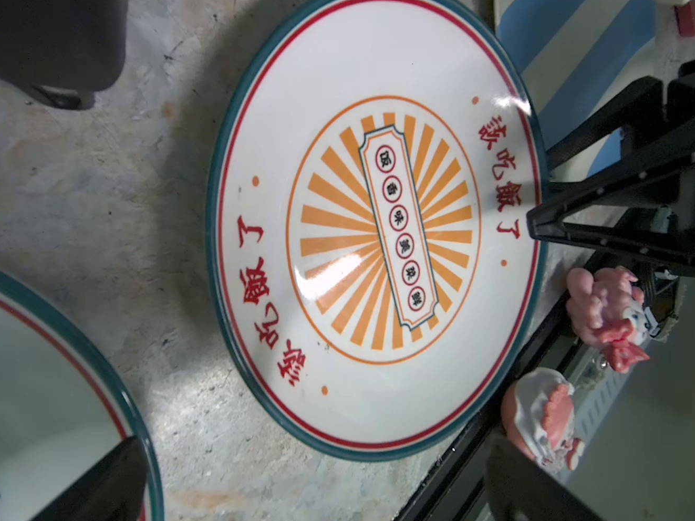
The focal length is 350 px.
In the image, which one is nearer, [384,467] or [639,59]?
[384,467]

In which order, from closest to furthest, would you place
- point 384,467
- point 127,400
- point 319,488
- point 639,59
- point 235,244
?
point 127,400 < point 235,244 < point 319,488 < point 384,467 < point 639,59

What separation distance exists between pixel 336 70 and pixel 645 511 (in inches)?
20.66

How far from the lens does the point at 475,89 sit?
7.54 inches

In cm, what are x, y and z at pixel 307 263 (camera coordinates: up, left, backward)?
(-0.1, 1.9, -15.5)

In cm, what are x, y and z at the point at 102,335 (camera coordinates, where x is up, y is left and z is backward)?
(-2.4, 8.5, -11.6)

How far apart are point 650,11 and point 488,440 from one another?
0.336m

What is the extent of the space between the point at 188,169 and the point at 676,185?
23.5cm

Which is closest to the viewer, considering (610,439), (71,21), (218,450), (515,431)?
(71,21)

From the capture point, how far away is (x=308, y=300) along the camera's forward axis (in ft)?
0.516

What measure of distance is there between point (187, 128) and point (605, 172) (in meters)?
0.183

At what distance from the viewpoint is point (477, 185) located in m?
0.211

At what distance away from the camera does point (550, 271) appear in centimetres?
27.2

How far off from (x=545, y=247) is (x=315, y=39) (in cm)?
17.3

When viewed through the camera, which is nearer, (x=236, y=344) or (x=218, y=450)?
(x=236, y=344)

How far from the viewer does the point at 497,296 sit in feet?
0.720

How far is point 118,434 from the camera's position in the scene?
0.343 ft

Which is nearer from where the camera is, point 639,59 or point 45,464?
point 45,464

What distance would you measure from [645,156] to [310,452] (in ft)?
0.634

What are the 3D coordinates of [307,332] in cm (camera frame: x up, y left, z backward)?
(-3.0, 1.9, -15.7)

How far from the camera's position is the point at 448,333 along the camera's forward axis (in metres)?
0.207

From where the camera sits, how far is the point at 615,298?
256 mm

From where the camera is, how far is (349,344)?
6.75 inches
